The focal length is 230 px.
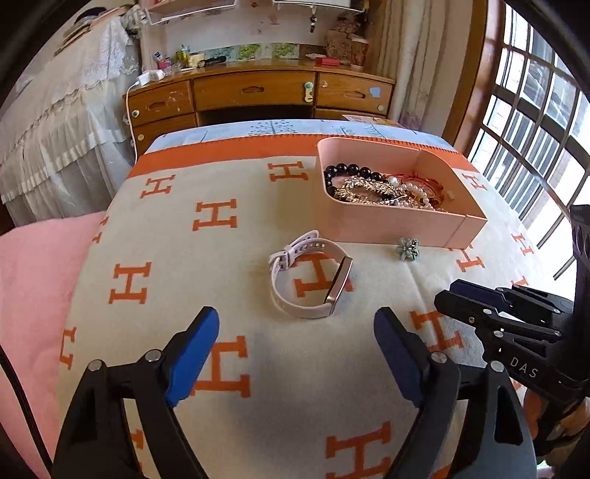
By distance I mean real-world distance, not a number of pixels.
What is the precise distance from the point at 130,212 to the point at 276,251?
193 mm

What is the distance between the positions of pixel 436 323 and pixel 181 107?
1049mm

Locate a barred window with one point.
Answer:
(534,110)

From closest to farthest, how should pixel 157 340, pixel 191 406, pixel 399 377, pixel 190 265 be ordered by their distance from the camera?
pixel 399 377 → pixel 191 406 → pixel 157 340 → pixel 190 265

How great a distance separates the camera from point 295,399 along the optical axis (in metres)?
0.12

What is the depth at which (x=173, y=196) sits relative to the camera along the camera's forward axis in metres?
0.24

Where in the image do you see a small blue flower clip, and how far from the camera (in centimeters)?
(409, 249), 19.0 centimeters

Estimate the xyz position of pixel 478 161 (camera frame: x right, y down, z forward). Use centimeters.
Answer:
(81.6, -39.3, 69.3)

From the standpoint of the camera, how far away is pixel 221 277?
0.18 meters

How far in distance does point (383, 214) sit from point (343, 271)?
6.2 centimetres

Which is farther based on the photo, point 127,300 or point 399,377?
point 127,300

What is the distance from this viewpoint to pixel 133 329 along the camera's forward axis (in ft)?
0.47

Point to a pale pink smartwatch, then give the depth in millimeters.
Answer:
[310, 274], 184 millimeters

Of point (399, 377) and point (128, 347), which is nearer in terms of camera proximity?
point (399, 377)

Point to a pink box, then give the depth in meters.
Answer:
(391,224), 0.186 meters

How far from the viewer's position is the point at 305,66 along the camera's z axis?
2.186ft

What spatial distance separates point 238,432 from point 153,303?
0.12 meters

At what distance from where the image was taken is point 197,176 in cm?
26.6

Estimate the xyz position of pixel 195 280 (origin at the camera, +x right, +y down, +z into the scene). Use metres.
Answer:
(-0.081, 0.026, 0.175)

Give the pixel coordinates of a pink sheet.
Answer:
[33,280]

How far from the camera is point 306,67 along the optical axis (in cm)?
66.7

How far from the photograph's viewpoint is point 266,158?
29.4 cm
